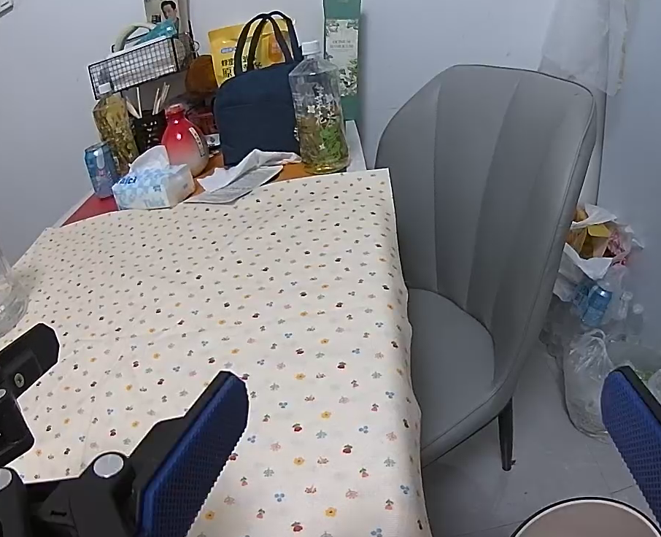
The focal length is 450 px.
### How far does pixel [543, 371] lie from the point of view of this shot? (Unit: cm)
119

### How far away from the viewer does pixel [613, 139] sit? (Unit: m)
1.05

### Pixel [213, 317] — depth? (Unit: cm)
48

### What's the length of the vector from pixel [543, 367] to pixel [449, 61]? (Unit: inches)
36

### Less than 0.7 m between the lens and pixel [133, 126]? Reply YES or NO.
NO

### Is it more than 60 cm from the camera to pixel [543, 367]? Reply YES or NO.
YES

